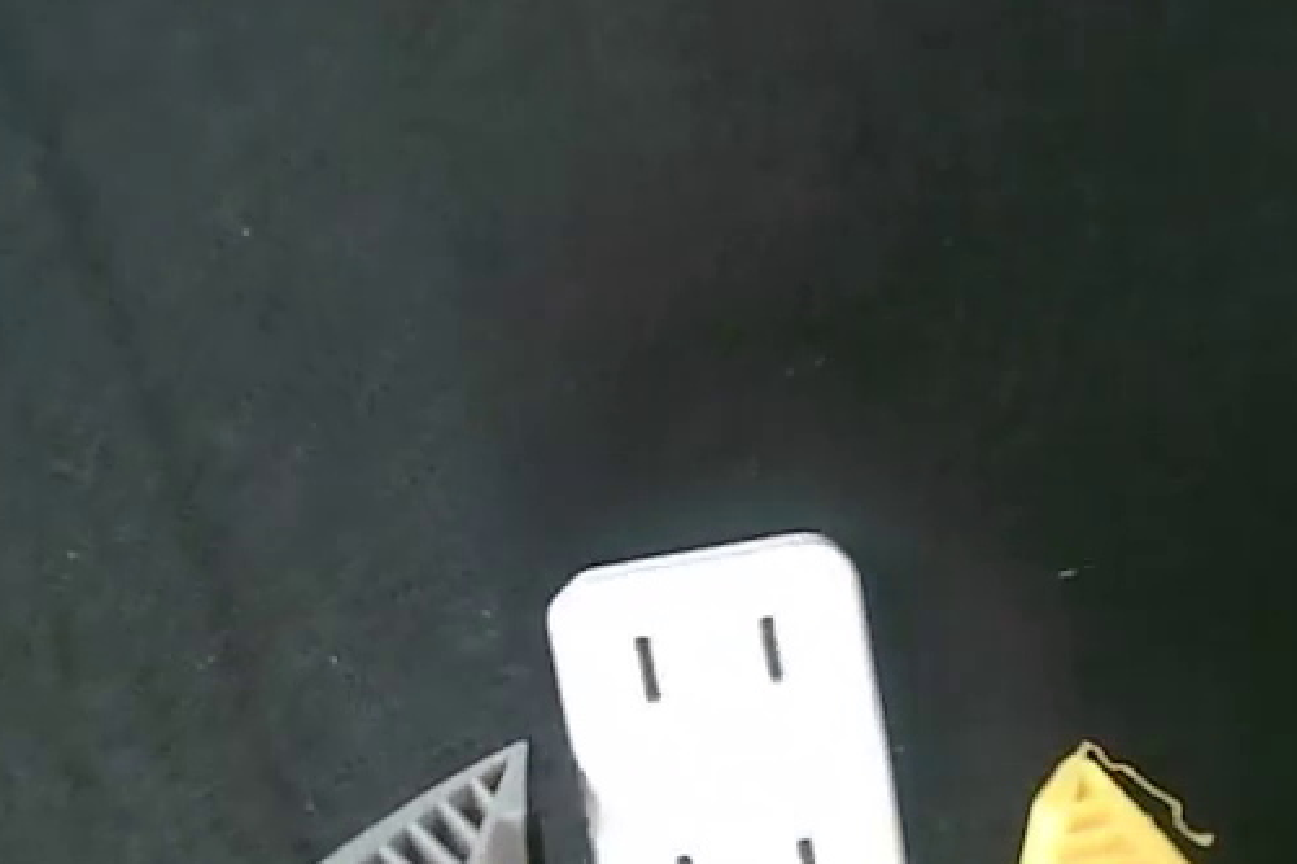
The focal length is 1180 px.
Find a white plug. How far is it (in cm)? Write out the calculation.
Position in the image: (717, 673)
Edges: (595, 845), (894, 791)
Apparent size = √((894 − 595)² + (845 − 791)²) = 304 px
True size ≈ 2.8 cm
Depth = focal length × true size / apparent size = 1180 × 2.8 / 304 = 10.9 cm
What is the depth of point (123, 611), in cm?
14.4
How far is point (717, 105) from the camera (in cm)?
12.5
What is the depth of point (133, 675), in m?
0.146
